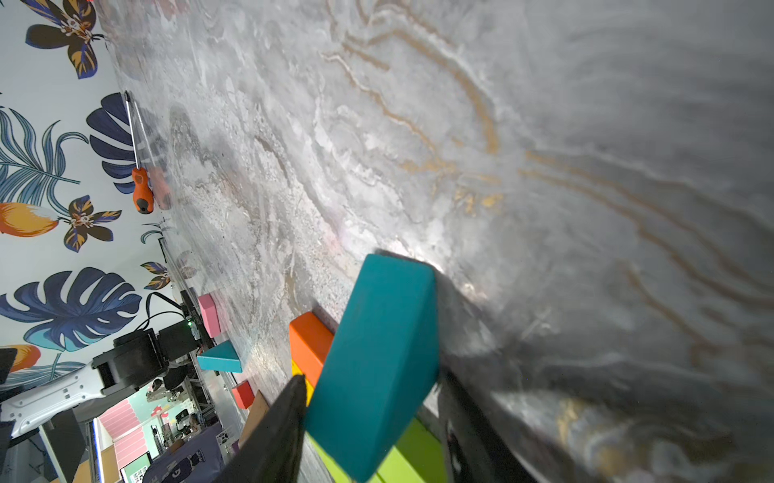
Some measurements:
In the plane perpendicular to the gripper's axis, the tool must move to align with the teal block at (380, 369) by 0.001 meters right and 0.019 meters up.
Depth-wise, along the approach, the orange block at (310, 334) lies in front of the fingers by 0.042 meters.
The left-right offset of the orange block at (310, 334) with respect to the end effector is 0.034 meters left.
